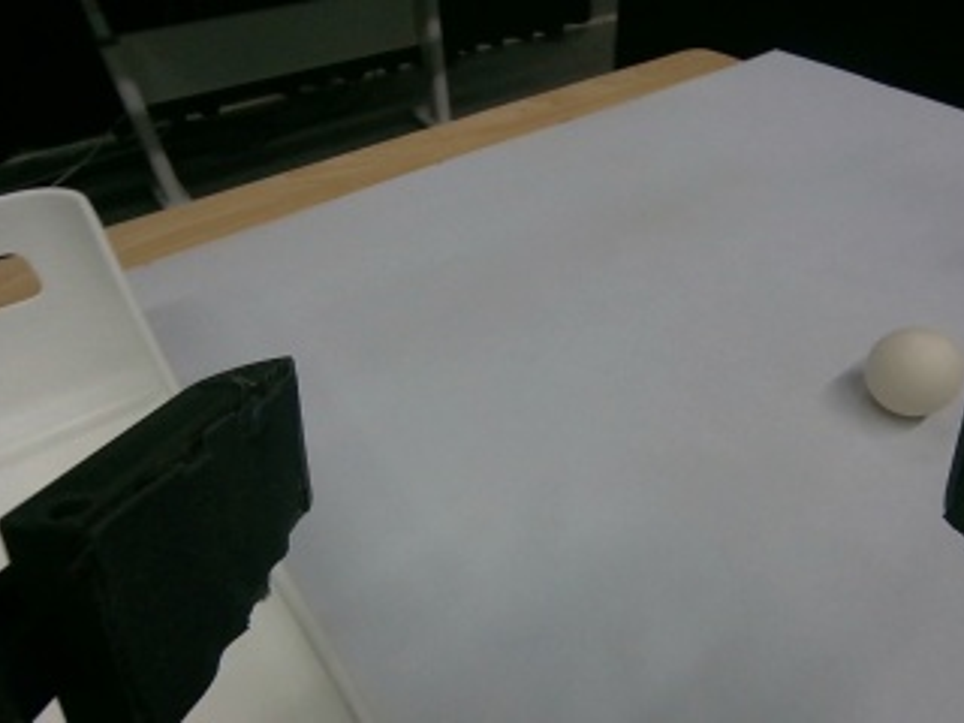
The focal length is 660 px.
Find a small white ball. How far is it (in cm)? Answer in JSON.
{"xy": [914, 369], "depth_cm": 27.9}
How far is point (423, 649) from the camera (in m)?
0.219
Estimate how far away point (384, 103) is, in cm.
211.4
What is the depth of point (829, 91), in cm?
58.8
